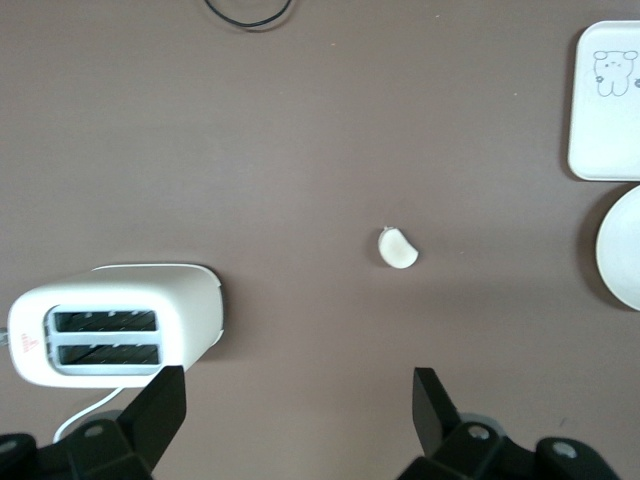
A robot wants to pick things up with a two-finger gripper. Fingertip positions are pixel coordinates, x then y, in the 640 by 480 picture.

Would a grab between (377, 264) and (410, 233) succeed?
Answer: Yes

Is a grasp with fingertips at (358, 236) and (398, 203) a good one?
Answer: No

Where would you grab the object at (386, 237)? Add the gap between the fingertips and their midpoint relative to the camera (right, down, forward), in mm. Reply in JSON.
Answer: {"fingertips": [[378, 263], [410, 235]], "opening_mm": 63, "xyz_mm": [107, 8, 584]}

